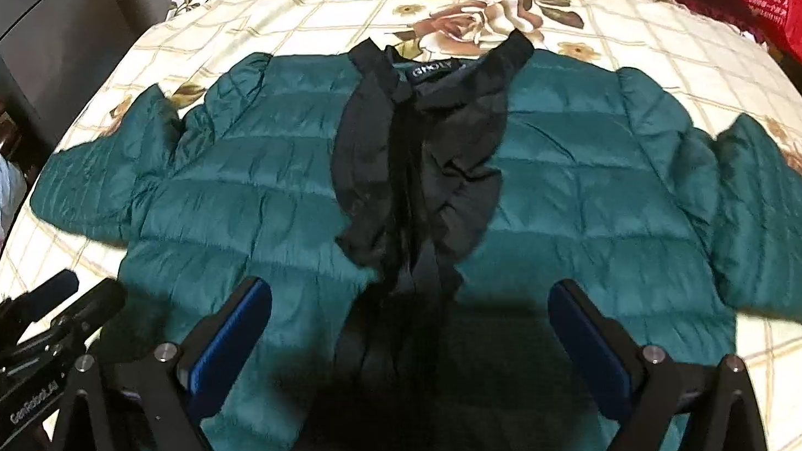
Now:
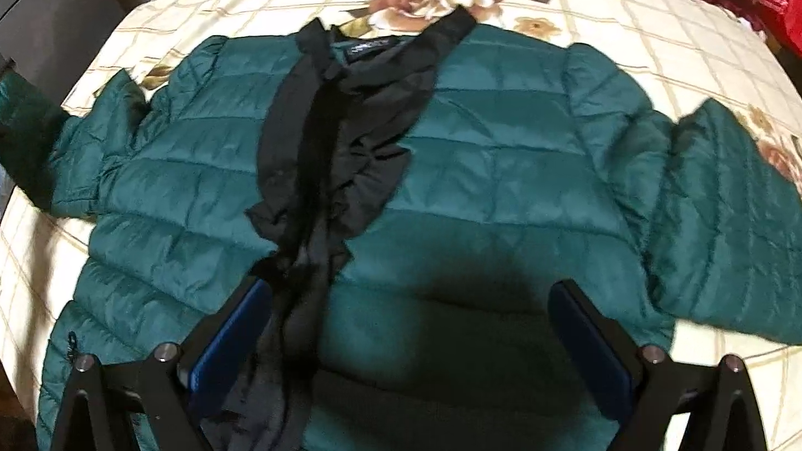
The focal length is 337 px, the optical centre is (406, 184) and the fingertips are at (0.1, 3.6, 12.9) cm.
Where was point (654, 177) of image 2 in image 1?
[713, 187]
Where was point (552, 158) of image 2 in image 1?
[625, 175]
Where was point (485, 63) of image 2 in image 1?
[551, 86]
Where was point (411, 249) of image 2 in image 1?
[518, 268]
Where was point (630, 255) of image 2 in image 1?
[699, 256]
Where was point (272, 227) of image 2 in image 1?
[369, 253]
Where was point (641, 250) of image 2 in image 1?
[707, 252]
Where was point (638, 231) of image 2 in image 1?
[703, 235]
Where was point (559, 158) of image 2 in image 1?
[632, 174]
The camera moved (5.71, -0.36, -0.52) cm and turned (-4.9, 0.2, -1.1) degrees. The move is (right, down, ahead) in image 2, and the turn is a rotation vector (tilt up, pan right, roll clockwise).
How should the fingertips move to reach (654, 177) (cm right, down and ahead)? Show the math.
In image 1: (713, 187)
Lens distortion: too large to triangulate
Depth by eye: about 16.2 cm
Right of the camera: about 14.9 cm
Down from the camera: about -0.4 cm
Offset = (right, down, depth) - fingertips = (14.9, -0.4, 16.2) - (0.1, 3.6, 12.9) = (14.8, -4.0, 3.3) cm
Is that point where the fingertips would close? no
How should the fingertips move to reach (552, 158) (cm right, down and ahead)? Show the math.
In image 1: (625, 175)
Lens distortion: too large to triangulate
Depth by eye: about 19.9 cm
Right of the camera: about 9.2 cm
Down from the camera: about -1.7 cm
Offset = (right, down, depth) - fingertips = (9.2, -1.7, 19.9) - (0.1, 3.6, 12.9) = (9.1, -5.3, 7.0) cm
Is that point where the fingertips would close? no
